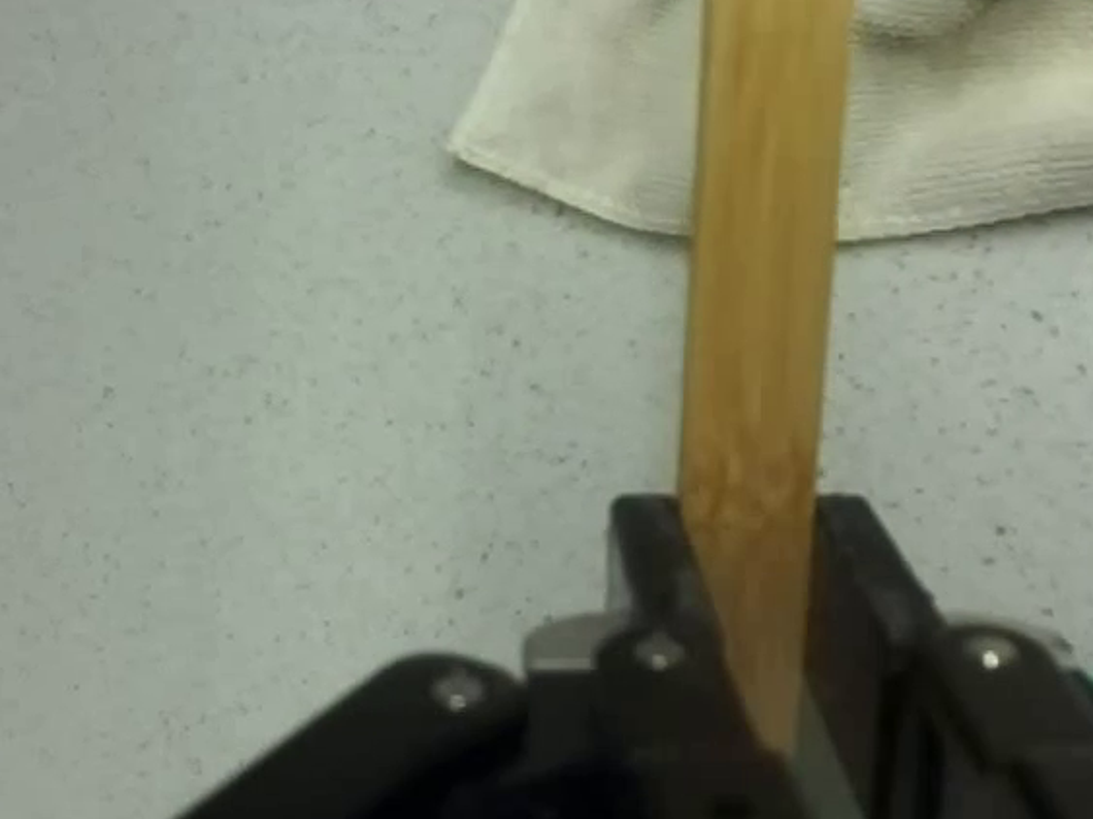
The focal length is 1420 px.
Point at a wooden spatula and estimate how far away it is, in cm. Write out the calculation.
Location: (771, 96)
Opposite edges: (693, 220), (834, 229)
Span in the image = √((834 - 693)² + (229 - 220)²) = 141 px
True span ≈ 1.5 cm
Depth = focal length × true span / span in the image = 1420 × 1.5 / 141 = 15.1 cm
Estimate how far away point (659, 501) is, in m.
0.165
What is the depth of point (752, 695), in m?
0.166
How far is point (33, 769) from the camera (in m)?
0.429
